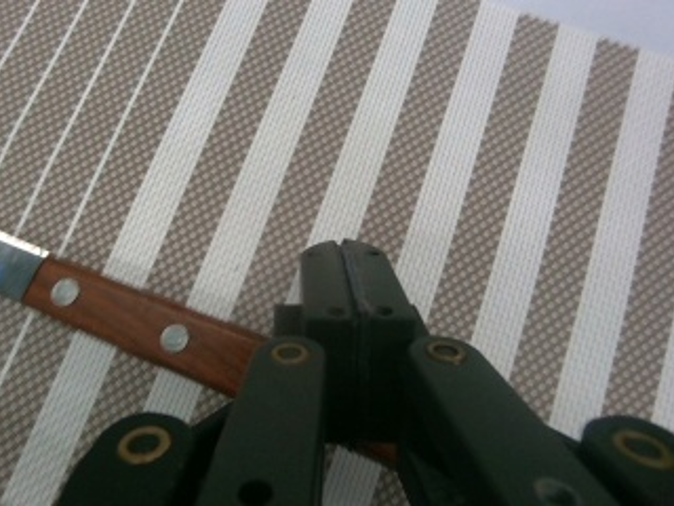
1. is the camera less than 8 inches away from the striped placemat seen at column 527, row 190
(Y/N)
Y.
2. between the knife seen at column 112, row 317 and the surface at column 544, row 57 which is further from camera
That's the surface at column 544, row 57.
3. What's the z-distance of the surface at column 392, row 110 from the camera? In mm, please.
124 millimeters from the camera.
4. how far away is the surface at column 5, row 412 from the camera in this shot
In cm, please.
Approximately 9.9 centimeters.
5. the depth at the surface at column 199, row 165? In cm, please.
It's roughly 11.6 centimeters from the lens.
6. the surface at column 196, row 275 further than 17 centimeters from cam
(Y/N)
N.
